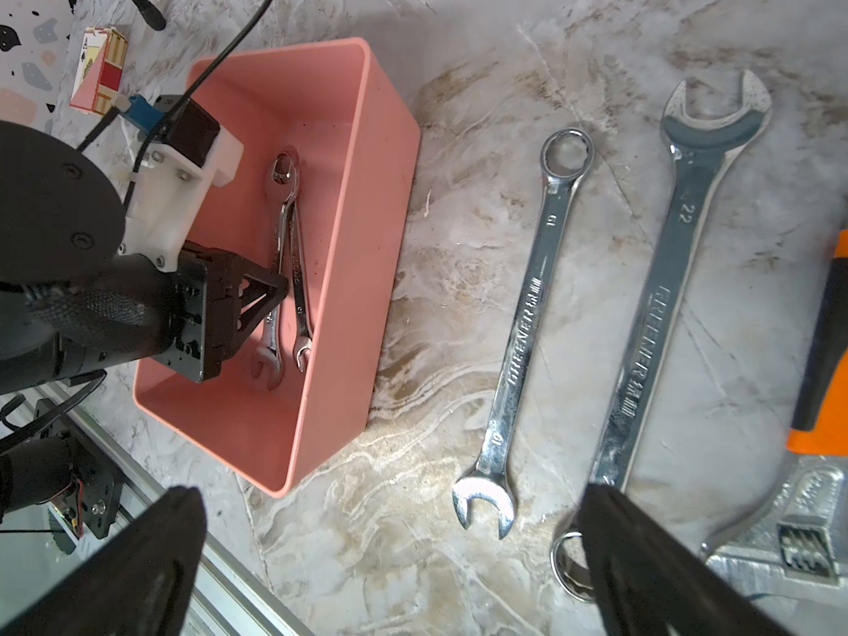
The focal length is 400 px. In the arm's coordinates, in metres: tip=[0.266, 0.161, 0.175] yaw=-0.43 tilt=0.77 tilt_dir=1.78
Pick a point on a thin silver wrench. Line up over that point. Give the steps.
Thin silver wrench: at (281, 182)
Going straight down, the gripper lands at: (533, 405)
Gap right in the picture ≈ -0.188 m
Gap up in the picture ≈ 0.151 m
Picture right, in the arm's axes = (cos(yaw), sin(yaw)) = (cos(-0.43), sin(-0.43)) = (0.909, -0.417)
Picture up, in the arm's axes = (-sin(yaw), cos(yaw)) = (0.417, 0.909)
Move = gap right × picture right + gap up × picture up = -0.188 × (0.909, -0.417) + 0.151 × (0.417, 0.909) = (-0.108, 0.216) m
Goal = tip + move = (0.266, 0.161) + (-0.108, 0.216) = (0.158, 0.377) m
Length of the move = √((-0.108)² + 0.216²) = 0.241 m
Lined up already (within 0.02 m)? 0.241 ≥ 0.02, so no
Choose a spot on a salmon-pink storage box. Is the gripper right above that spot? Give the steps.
Salmon-pink storage box: at (313, 97)
Going straight down, the gripper lands at: (533, 405)
Gap right in the picture ≈ -0.133 m
Gap up in the picture ≈ 0.191 m
Picture right, in the arm's axes = (cos(yaw), sin(yaw)) = (cos(-0.43), sin(-0.43)) = (0.909, -0.417)
Picture up, in the arm's axes = (-sin(yaw), cos(yaw)) = (0.417, 0.909)
Move = gap right × picture right + gap up × picture up = -0.133 × (0.909, -0.417) + 0.191 × (0.417, 0.909) = (-0.041, 0.229) m
Goal = tip + move = (0.266, 0.161) + (-0.041, 0.229) = (0.225, 0.390) m
Length of the move = √((-0.041)² + 0.229²) = 0.233 m
Lined up (within 0.02 m)? 0.233 ≥ 0.02, so no
